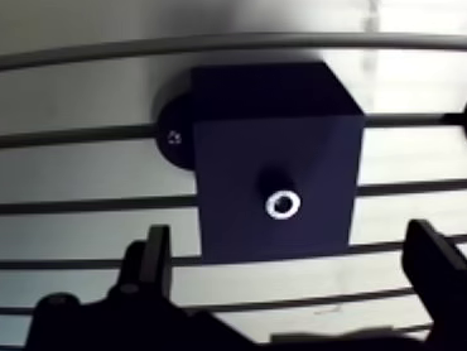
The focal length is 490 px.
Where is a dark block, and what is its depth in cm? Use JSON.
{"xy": [279, 115], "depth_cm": 20.2}
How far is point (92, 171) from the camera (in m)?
0.29
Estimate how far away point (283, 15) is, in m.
0.24
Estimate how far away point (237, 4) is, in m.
0.24
